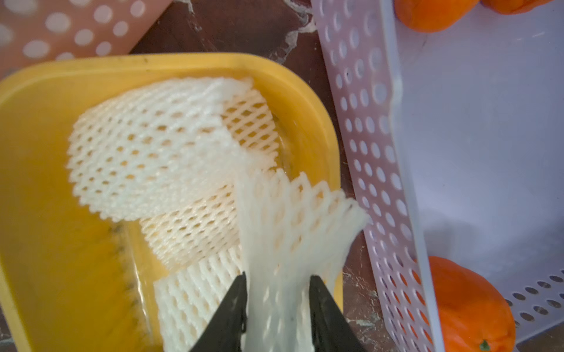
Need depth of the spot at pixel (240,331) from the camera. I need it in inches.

Roughly 3.0 inches from the viewpoint.

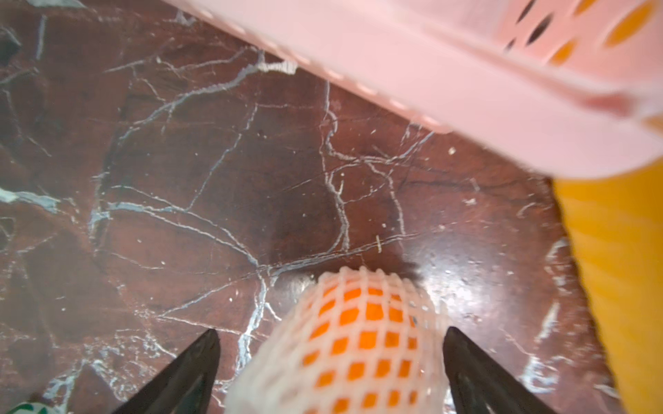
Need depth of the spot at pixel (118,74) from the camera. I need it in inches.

Roughly 4.9 inches from the viewpoint.

